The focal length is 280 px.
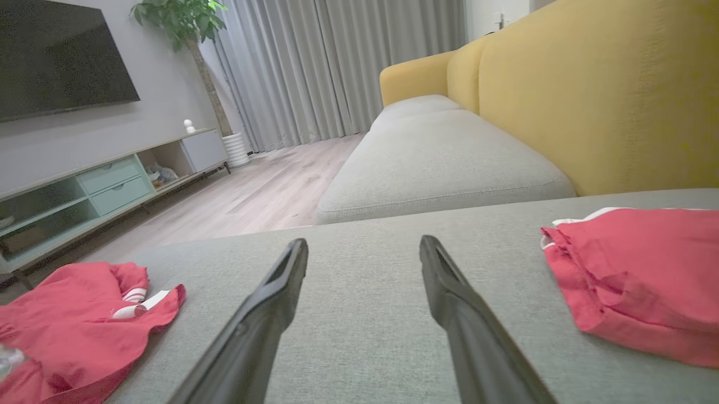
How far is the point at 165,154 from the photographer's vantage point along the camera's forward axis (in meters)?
2.491

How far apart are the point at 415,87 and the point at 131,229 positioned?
2581mm

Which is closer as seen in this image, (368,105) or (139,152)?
(139,152)

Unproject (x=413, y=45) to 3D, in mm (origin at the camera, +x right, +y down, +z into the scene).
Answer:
(610, -2034, 3113)

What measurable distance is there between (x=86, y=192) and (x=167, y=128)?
1226mm

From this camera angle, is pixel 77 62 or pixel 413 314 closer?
pixel 413 314

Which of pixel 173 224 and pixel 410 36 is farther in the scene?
pixel 410 36

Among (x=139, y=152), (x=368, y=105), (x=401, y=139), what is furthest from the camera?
(x=368, y=105)

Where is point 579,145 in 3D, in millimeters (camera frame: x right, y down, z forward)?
(436, -158, 538)

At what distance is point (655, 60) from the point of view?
0.373 meters

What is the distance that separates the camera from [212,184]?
8.981ft

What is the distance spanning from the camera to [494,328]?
2.78 inches

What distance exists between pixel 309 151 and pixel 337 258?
10.088 ft

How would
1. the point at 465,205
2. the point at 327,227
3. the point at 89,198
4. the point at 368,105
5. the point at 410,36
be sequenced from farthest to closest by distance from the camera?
the point at 368,105 > the point at 410,36 > the point at 89,198 > the point at 465,205 > the point at 327,227

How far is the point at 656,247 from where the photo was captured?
0.194 metres

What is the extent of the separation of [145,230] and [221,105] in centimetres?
181.8

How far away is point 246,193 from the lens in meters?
2.168

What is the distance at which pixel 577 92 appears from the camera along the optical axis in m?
0.531

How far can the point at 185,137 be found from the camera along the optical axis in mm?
2451

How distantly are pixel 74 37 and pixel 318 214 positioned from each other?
2643mm

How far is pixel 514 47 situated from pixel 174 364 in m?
1.130

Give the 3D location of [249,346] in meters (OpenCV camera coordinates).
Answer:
(-0.027, 0.030, 0.067)

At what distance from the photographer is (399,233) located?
37.0cm
